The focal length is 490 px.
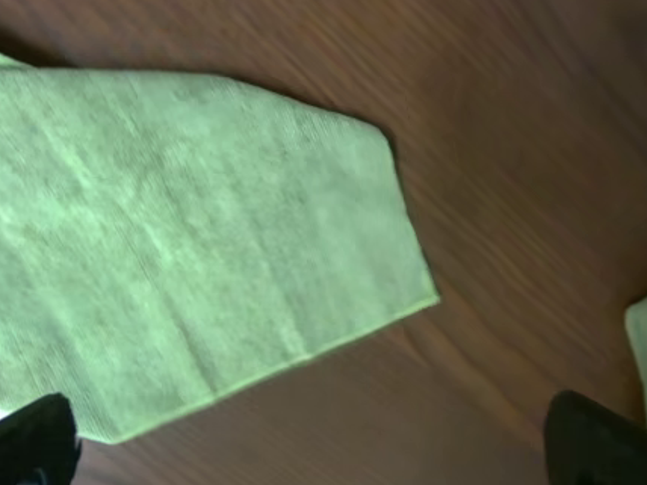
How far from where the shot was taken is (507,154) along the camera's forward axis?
1.025ft

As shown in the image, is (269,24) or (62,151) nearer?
(62,151)

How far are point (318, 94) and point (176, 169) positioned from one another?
0.310 feet

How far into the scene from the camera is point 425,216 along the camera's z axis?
0.312 meters

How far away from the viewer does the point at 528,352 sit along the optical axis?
0.334 m

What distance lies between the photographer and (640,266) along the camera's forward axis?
33.5 cm

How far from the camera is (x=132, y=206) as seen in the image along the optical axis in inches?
11.06

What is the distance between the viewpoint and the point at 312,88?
0.957 feet

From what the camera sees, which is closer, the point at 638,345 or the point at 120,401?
the point at 120,401

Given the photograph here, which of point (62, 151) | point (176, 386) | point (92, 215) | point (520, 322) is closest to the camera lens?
point (62, 151)

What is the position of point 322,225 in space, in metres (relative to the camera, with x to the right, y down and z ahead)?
(-0.001, -0.010, 0.300)

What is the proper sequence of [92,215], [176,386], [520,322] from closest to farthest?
1. [92,215]
2. [176,386]
3. [520,322]

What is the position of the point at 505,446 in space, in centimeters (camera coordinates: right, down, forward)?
(12.6, 14.2, 34.3)

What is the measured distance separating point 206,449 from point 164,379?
0.184 feet

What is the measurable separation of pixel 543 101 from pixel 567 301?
131mm

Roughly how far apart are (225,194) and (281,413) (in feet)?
0.483

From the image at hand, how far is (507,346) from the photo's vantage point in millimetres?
332

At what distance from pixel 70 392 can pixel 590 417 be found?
30.0 cm

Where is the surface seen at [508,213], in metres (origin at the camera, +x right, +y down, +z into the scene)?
(0.118, -0.018, 0.318)

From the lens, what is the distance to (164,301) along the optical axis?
0.967 ft

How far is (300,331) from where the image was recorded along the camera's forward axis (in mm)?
309

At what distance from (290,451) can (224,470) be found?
4.6cm

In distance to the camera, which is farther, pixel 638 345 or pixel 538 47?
pixel 638 345
